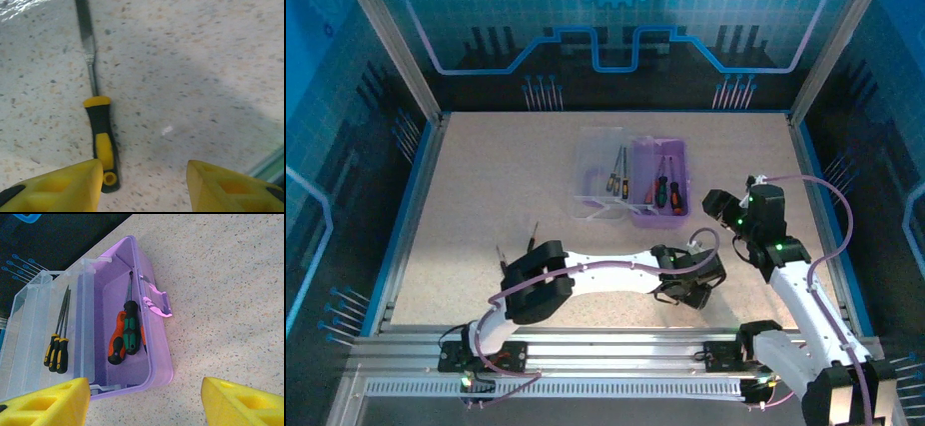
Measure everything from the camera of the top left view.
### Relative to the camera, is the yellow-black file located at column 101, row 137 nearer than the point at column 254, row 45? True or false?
true

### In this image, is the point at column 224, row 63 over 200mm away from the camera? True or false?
false

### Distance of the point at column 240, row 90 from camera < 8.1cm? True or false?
false

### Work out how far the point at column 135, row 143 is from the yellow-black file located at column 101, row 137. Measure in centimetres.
2.8cm

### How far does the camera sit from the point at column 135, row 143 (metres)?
0.121m

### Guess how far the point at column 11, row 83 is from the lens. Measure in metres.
0.101m

